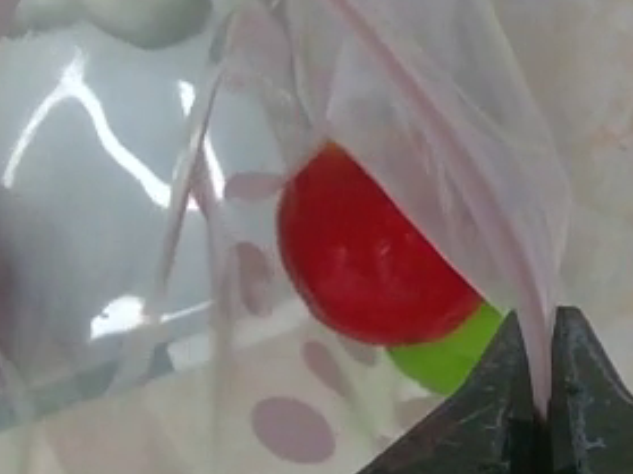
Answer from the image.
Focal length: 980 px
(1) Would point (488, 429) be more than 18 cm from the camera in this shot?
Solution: No.
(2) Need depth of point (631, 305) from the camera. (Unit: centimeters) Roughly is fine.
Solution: 42 cm.
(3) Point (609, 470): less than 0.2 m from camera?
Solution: Yes.
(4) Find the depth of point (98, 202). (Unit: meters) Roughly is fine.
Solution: 0.47 m.
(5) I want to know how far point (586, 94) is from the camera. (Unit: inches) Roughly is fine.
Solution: 16 in.
